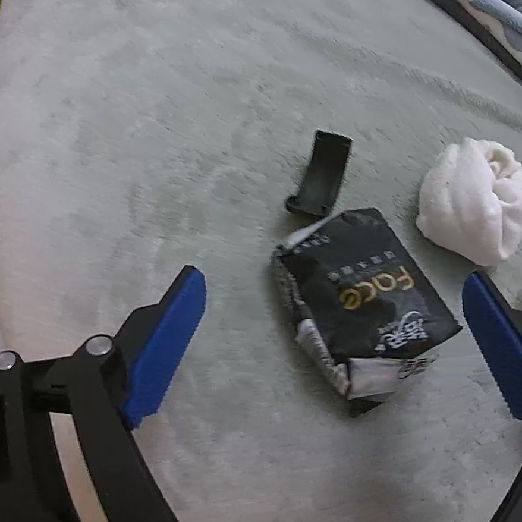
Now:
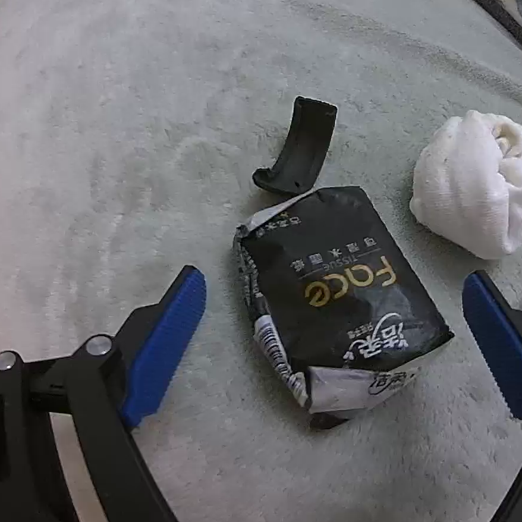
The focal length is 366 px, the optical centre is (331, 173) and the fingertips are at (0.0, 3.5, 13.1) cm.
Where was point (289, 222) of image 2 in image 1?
[321, 241]
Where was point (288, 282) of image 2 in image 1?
[325, 290]
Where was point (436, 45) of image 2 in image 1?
[431, 75]
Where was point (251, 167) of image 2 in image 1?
[278, 193]
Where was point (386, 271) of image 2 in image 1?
[405, 278]
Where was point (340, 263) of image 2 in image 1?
[367, 273]
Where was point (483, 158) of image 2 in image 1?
[479, 180]
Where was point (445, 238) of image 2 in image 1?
[448, 249]
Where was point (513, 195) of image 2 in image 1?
[506, 210]
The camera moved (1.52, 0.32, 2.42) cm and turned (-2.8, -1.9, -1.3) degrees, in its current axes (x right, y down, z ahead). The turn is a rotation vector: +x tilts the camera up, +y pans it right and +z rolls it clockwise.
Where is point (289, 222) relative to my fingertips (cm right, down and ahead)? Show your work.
Same point in image 1: (321, 241)
Lens distortion: small
With the camera's turn undone = (321, 241) rotated by (2.8, 1.9, 1.3) degrees = (332, 223)
Disparity in x = 332 - 289 = 43 px
Pixels from centre = 332 - 331 = 1 px
Depth = (focal length × move right - pixels from centre × move ahead) / disparity = (366 × 1.52 - 1 × 2.42) / 43 = (556.32 - 2.42) / 43 = 553.9 / 43 = 12.9 cm
Right of the camera = (x - centre x) × depth / focal length = (289 - 331) × 12.9 / 366 = -1.5 cm
Down from the camera = (y - centre y) × depth / focal length = (222 - 173) × 12.9 / 366 = 1.7 cm
Offset = (right, down, depth) - fingertips = (-1.5, 1.7, 12.9) - (0.0, 3.5, 13.1) = (-1.5, -1.8, -0.2) cm
Between the fingers? maybe
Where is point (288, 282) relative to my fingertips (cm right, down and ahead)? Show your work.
Same point in image 1: (325, 290)
Lens distortion: small
With the camera's turn undone = (325, 290) rotated by (2.8, 1.9, 1.3) degrees = (335, 271)
Disparity in x = 335 - 288 = 47 px
Pixels from centre = 335 - 331 = 4 px
Depth = (focal length × move right - pixels from centre × move ahead) / disparity = (366 × 1.52 - 4 × 2.42) / 47 = (556.32 - 9.68) / 47 = 546.64 / 47 = 11.6 cm
Right of the camera ≈ -1.4 cm
Down from the camera ≈ 3.6 cm
Offset = (right, down, depth) - fingertips = (-1.4, 3.6, 11.6) - (0.0, 3.5, 13.1) = (-1.4, 0.1, -1.5) cm
Between the fingers? yes
